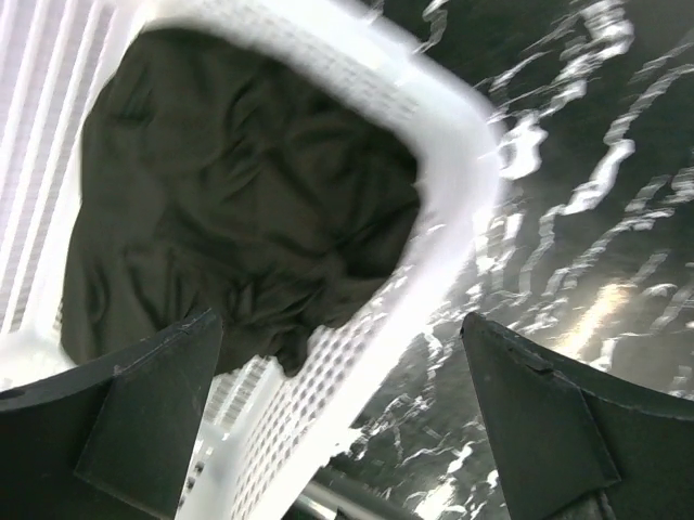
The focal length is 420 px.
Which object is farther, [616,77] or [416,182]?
[616,77]

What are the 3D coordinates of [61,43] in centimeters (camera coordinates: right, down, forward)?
(-15.9, -12.2, 23.2)

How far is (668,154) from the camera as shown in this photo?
25.5 centimetres

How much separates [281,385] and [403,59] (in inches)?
8.94

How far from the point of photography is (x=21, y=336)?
12.98 inches

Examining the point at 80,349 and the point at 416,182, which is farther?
the point at 80,349

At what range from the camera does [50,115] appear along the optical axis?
0.25 meters

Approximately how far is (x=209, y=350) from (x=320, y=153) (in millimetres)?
116

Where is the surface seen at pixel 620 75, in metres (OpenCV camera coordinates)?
(0.159, -0.111, 0.245)

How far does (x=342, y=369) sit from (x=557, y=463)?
14.3 centimetres

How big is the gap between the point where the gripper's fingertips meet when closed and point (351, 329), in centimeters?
8.0

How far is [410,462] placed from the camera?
348mm

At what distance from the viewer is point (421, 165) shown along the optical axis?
0.22 m

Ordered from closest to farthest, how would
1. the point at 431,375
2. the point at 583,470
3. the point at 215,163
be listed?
the point at 583,470 < the point at 215,163 < the point at 431,375

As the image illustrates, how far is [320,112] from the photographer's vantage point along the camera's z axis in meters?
0.21

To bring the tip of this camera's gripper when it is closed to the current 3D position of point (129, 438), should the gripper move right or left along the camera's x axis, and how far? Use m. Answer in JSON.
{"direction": "left", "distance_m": 0.042}

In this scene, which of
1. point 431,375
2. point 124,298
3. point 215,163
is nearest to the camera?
point 215,163

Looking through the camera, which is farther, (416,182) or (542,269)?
(542,269)

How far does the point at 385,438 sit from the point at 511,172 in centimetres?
22.6

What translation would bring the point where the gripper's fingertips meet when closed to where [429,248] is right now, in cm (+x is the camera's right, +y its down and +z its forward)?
(3.9, -2.6, 4.2)

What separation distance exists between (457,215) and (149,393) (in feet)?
0.45

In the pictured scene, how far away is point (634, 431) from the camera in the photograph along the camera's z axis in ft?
0.21

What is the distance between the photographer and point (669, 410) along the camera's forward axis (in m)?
0.07

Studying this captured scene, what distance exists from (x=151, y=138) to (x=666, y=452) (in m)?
0.26

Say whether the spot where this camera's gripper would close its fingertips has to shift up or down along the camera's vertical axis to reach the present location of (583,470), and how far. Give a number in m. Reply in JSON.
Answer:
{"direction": "down", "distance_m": 0.019}

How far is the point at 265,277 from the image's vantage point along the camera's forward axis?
0.885 feet

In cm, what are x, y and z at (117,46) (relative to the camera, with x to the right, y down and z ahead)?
(-14.3, -13.5, 25.8)
